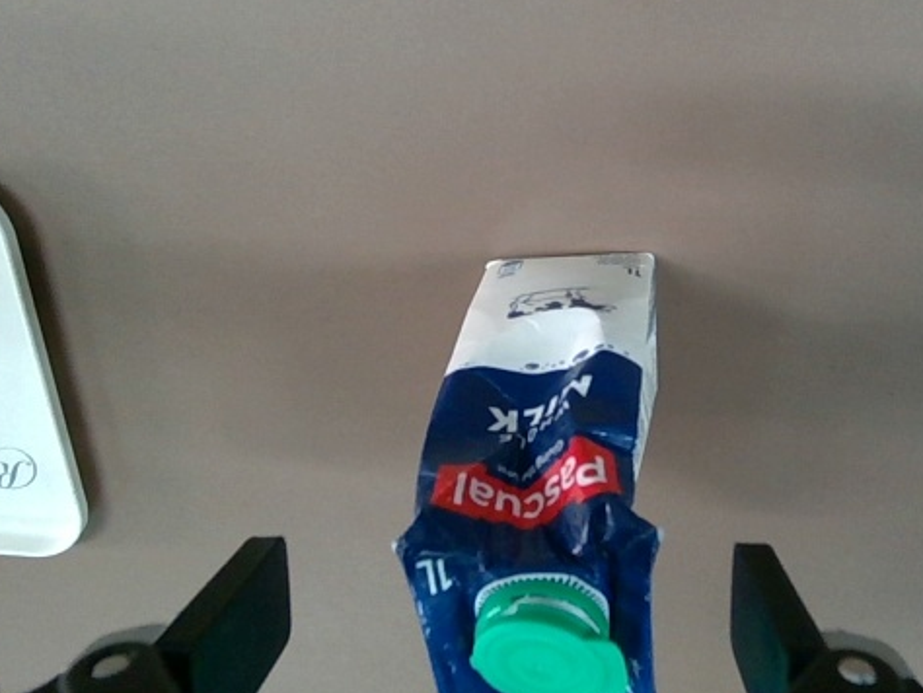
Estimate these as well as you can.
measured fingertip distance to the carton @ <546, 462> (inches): 1.4
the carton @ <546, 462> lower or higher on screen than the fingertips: higher
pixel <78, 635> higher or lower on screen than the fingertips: lower
